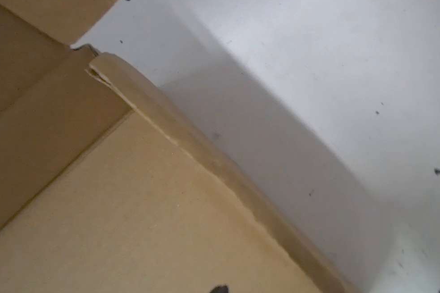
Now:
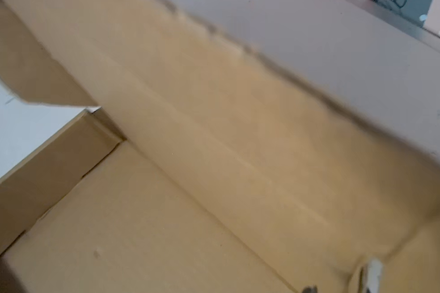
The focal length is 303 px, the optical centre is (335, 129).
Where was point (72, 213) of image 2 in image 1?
[99, 202]
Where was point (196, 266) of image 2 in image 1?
out of view
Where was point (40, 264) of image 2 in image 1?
[51, 291]
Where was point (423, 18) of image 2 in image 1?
out of view
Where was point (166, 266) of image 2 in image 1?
out of view
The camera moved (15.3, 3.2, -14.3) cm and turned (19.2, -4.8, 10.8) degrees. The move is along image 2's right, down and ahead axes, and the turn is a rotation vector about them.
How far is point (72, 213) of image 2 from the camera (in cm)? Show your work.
In image 1: (99, 202)
Lens distortion: small, but non-square pixels can throw off triangulation
Depth ≈ 28.4 cm
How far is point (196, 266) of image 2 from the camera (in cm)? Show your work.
In image 1: out of view, so can't triangulate
Depth ≈ 26.3 cm
